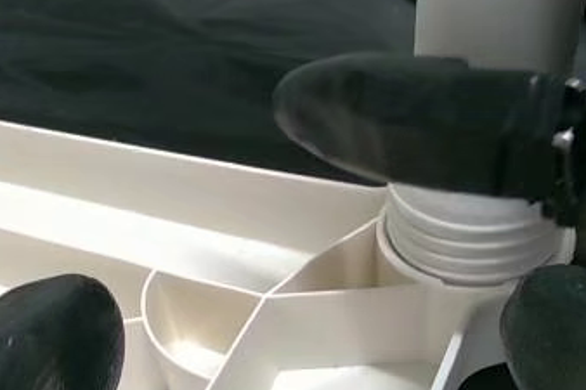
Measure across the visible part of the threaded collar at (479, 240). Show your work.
Actual span ≈ 4.4 cm
Edges: (380, 228), (557, 251)
Span in pixels = √((557 − 380)² + (251 − 228)²) = 178 px
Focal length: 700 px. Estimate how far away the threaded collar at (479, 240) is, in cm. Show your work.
Depth = focal length × actual span ÷ span in pixels = 700 × 4.4 ÷ 178 = 17.3 cm
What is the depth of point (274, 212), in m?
0.23
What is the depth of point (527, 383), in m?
0.10
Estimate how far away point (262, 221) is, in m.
0.24
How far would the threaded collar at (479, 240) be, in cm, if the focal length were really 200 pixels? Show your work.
Depth = focal length × actual span ÷ span in pixels = 200 × 4.4 ÷ 178 = 4.9 cm
